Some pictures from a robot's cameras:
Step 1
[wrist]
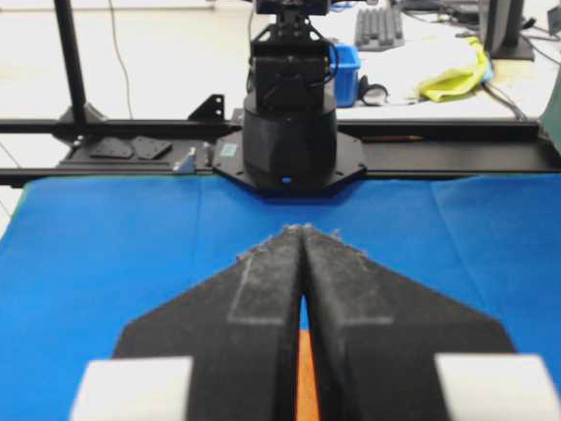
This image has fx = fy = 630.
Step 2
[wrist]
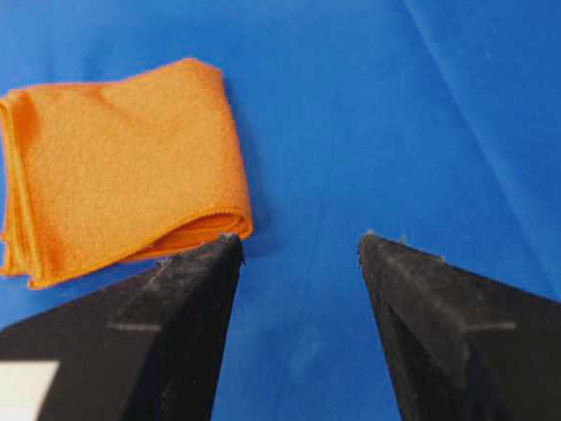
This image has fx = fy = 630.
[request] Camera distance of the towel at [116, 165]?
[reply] 15.6 inches
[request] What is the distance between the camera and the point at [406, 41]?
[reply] 19.0 inches
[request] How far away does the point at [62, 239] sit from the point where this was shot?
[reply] 14.4 inches
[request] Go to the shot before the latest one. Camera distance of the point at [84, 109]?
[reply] 35.5 inches
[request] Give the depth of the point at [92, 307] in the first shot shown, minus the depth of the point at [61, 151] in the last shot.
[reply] 7.8 inches
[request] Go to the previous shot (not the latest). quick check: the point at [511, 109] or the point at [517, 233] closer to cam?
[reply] The point at [517, 233]
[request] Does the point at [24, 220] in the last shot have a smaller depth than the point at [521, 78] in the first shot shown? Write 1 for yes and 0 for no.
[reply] 1
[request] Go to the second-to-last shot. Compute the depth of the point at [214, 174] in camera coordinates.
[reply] 31.7 inches
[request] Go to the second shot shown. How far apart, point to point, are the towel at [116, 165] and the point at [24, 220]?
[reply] 2.5 inches
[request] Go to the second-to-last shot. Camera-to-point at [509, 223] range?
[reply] 27.8 inches
